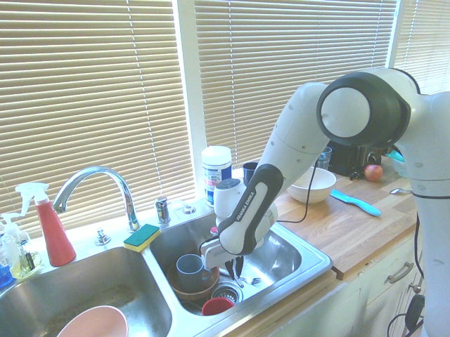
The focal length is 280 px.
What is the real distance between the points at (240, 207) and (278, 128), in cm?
18.5
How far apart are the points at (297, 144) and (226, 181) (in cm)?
27.8
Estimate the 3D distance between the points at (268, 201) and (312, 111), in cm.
19.2
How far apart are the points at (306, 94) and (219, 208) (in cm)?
37.8
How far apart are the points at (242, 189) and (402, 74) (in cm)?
41.9
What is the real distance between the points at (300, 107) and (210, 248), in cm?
46.6
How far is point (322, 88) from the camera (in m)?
0.49
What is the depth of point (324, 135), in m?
0.51
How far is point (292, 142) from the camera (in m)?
0.52
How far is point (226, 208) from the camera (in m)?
0.72
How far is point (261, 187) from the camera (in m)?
0.56
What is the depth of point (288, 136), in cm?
52.2
